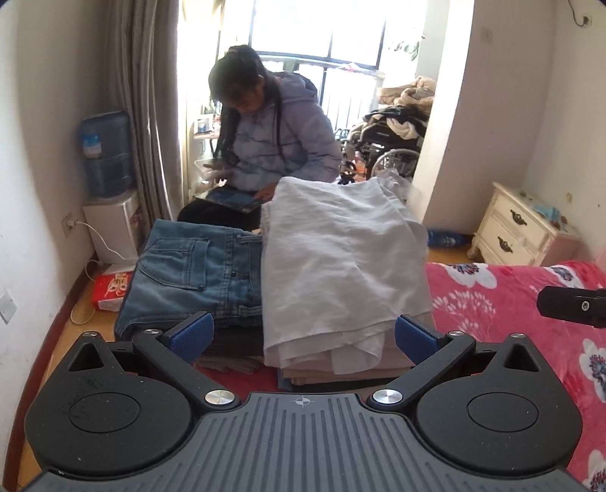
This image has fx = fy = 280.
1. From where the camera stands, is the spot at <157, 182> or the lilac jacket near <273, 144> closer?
lilac jacket near <273, 144>
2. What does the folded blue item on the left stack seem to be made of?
Denim fabric
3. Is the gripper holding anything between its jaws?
No, the jaws look open
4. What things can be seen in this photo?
There are two stacks of folded clothes, a seated person, a water bottle dispenser, a curtain, a wheelchair, a small chest of drawers and a floral bed cover.
